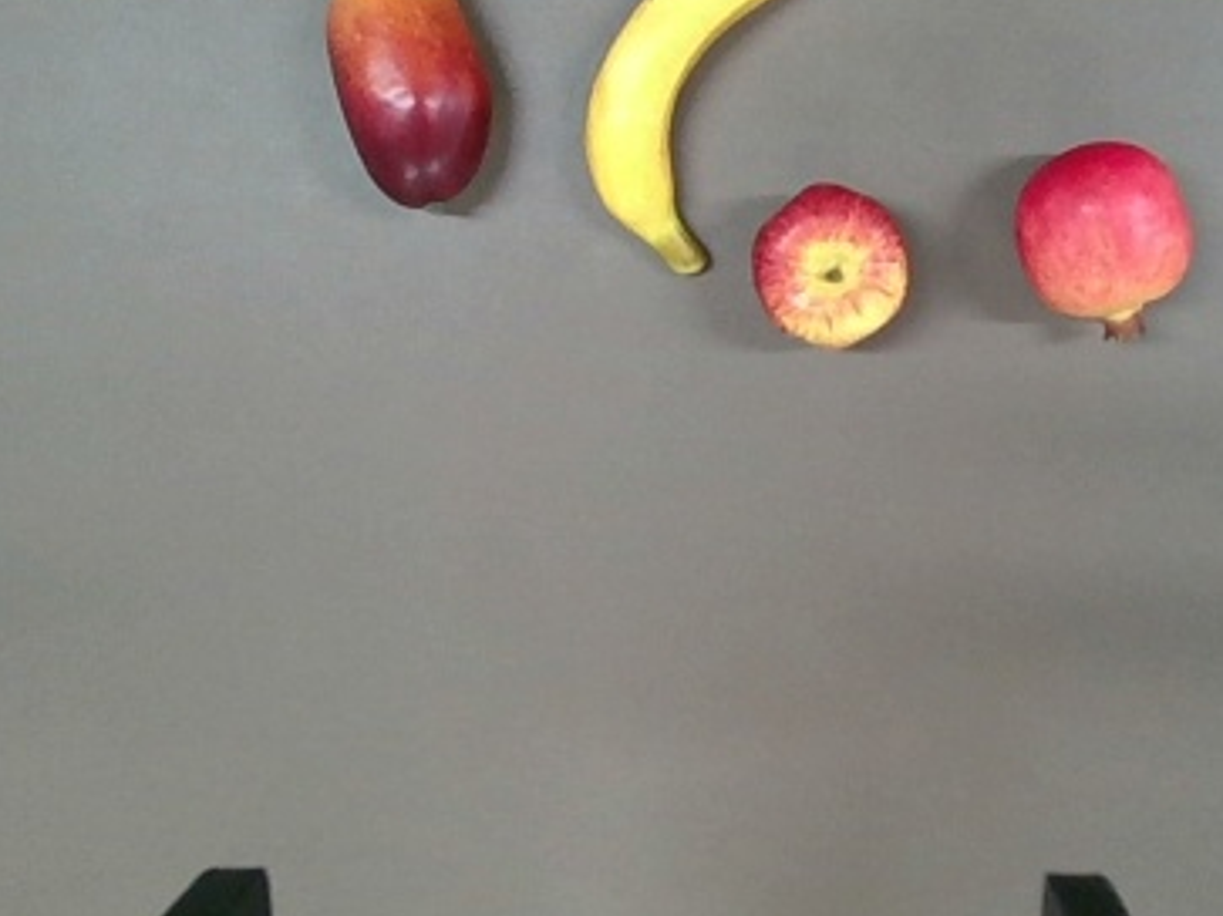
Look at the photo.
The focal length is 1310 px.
1. Turn this picture through a full turn: is the pomegranate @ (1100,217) then on the left or right of it?
right
2. Suppose the picture is shown in a mirror. Does the pomegranate then appear on the right?
no
